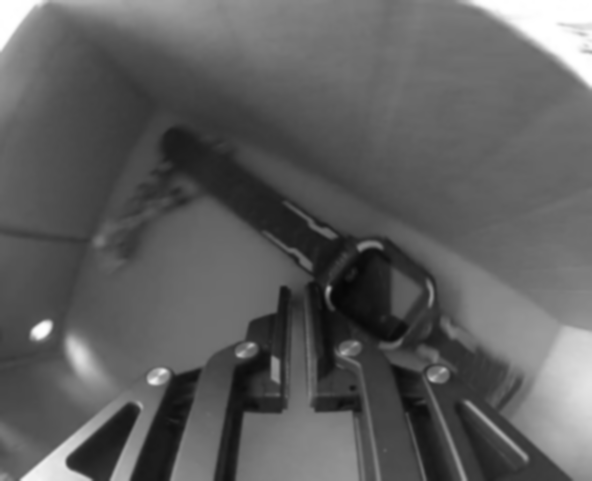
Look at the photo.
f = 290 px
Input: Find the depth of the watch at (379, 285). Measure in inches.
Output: 4 inches
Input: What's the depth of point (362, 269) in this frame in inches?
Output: 5 inches
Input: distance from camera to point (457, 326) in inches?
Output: 5 inches
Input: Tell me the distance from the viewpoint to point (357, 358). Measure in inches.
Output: 3 inches
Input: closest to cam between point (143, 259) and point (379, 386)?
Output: point (379, 386)
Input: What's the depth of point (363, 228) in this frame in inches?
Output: 5 inches
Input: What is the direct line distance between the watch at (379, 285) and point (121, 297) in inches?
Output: 6 inches
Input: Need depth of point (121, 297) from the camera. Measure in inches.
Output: 6 inches
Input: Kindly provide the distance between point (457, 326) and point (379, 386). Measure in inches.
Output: 3 inches
